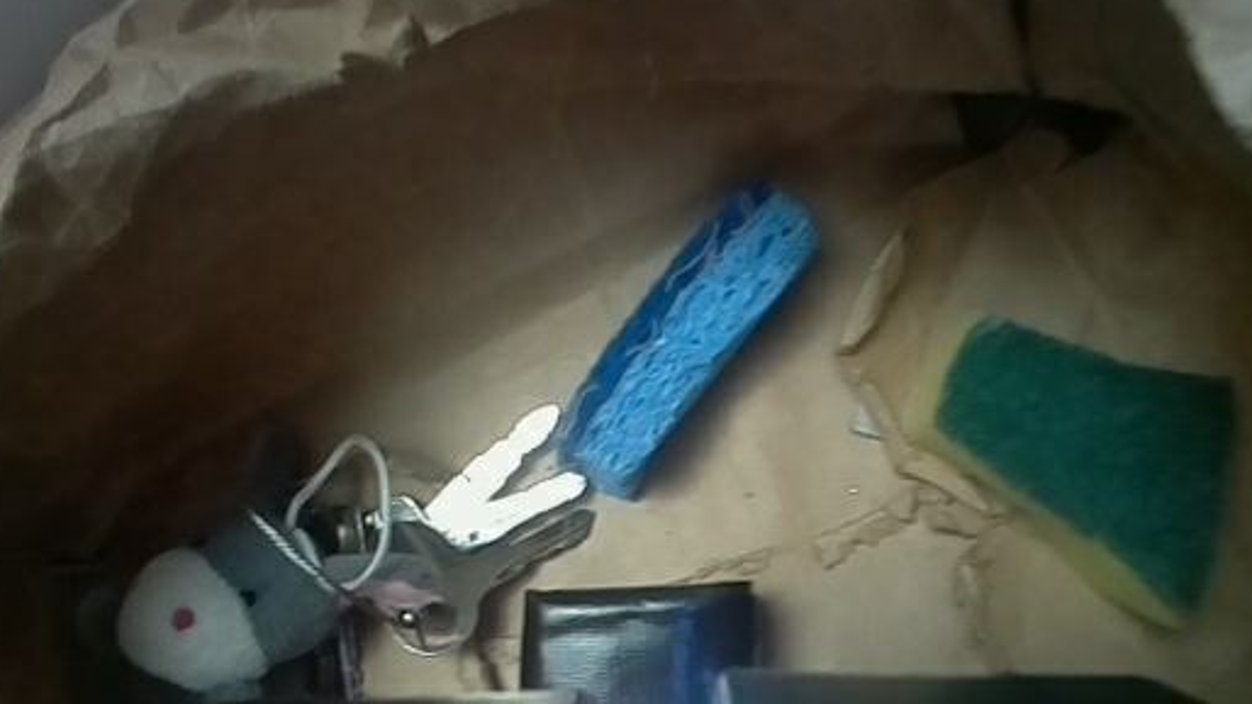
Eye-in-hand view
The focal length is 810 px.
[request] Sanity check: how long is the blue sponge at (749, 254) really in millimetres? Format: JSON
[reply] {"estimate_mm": 69}
